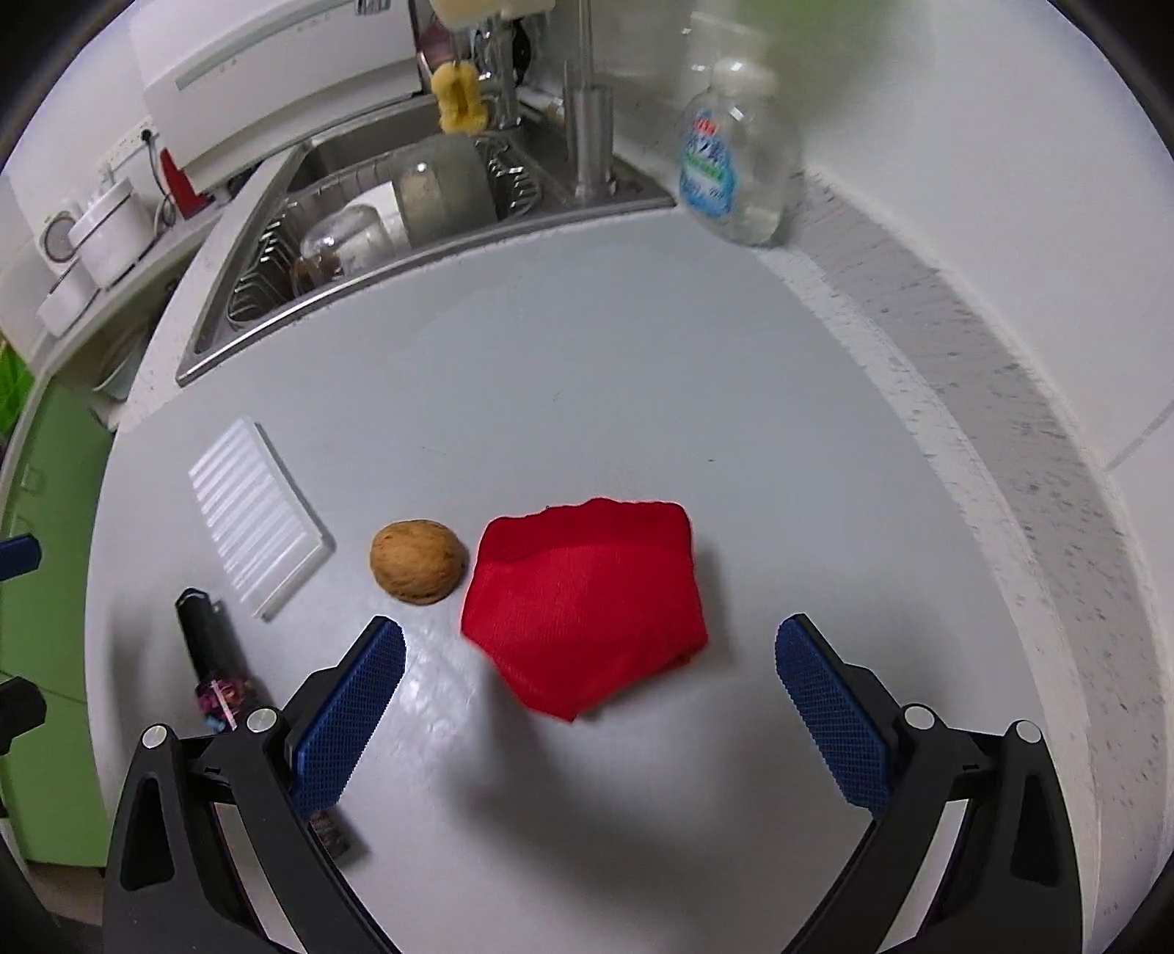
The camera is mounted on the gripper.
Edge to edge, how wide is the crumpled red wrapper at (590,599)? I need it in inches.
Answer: Approx. 2.5 inches
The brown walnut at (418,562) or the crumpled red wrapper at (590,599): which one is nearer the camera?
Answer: The crumpled red wrapper
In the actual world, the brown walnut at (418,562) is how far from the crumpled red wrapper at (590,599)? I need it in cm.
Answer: Approx. 6.8 centimeters
